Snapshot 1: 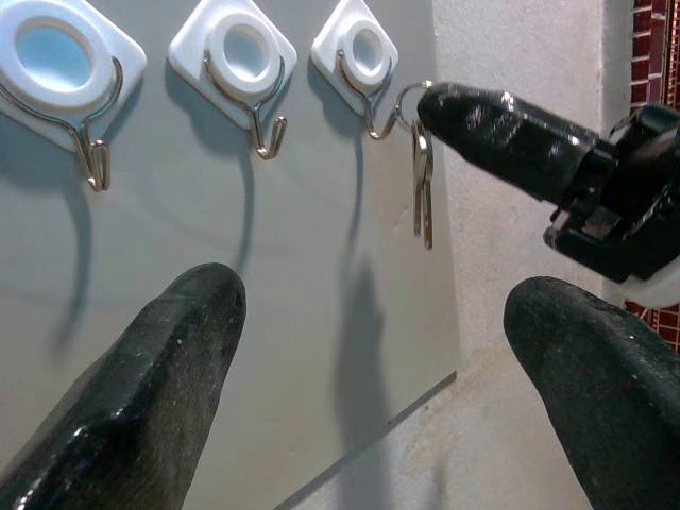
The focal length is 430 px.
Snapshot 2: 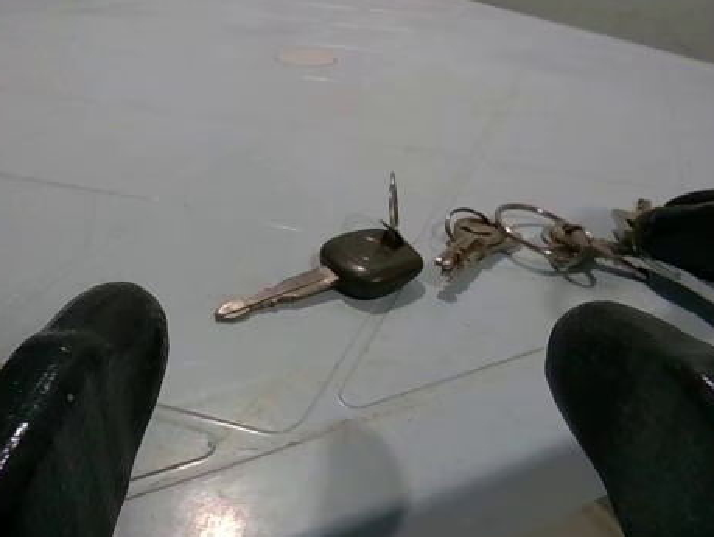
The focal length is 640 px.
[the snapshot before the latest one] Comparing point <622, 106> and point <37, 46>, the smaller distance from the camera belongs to point <37, 46>.
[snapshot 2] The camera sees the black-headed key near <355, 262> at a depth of 22.7 cm.
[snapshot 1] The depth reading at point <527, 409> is 38.3 cm.
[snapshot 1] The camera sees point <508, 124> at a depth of 15.9 cm.
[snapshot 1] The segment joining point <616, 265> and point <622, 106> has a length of 34.5 cm.
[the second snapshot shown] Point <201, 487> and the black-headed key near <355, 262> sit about 10.3 cm from each other.
